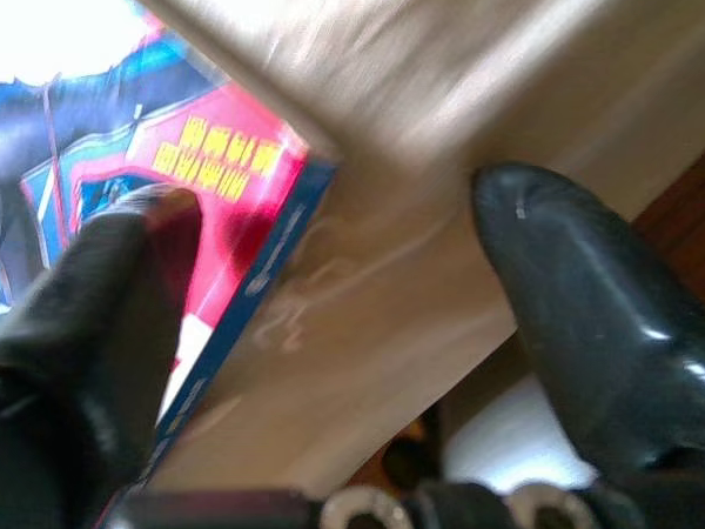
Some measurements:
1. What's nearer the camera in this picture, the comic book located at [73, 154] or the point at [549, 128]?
the point at [549, 128]
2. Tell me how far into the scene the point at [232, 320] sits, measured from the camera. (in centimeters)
around 10.1 centimeters
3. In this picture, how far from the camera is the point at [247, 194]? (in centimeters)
around 9.2 centimeters
